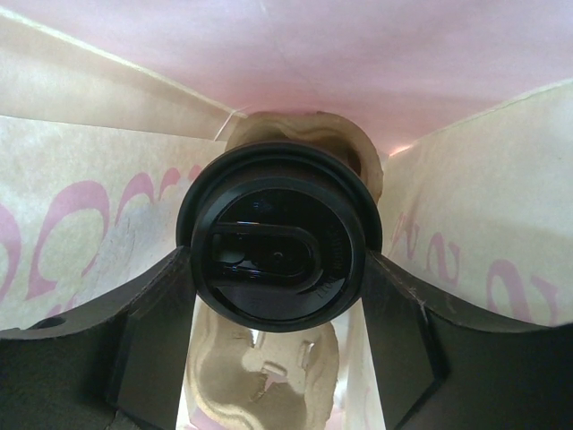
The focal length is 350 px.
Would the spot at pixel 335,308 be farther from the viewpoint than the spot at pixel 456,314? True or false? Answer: True
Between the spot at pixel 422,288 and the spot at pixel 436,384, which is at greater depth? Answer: spot at pixel 422,288
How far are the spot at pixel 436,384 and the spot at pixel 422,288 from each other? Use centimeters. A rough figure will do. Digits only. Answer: 3
